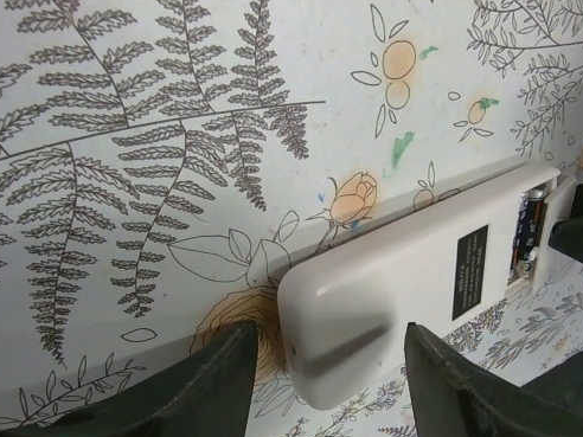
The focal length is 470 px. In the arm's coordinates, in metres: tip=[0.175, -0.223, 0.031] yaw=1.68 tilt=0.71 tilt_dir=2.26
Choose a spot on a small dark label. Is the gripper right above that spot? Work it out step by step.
Small dark label: at (471, 248)
Going straight down, the gripper lands at: (330, 332)
Offset right in the image ≈ 0.058 m
Offset up in the image ≈ 0.016 m
Image right, in the arm's axes = (cos(yaw), sin(yaw)) = (cos(1.68), sin(1.68)) = (-0.109, 0.994)
Image up, in the arm's axes = (-sin(yaw), cos(yaw)) = (-0.994, -0.109)
Move = offset right * image right + offset up * image up = 0.058 * (-0.109, 0.994) + 0.016 * (-0.994, -0.109) = (-0.022, 0.056) m
New position = tip + move = (0.175, -0.223) + (-0.022, 0.056) = (0.153, -0.167) m
Length of the move = sqrt((-0.022)^2 + 0.056^2) = 0.060 m
Lined up (within 0.02 m)? 0.060 >= 0.02, so no
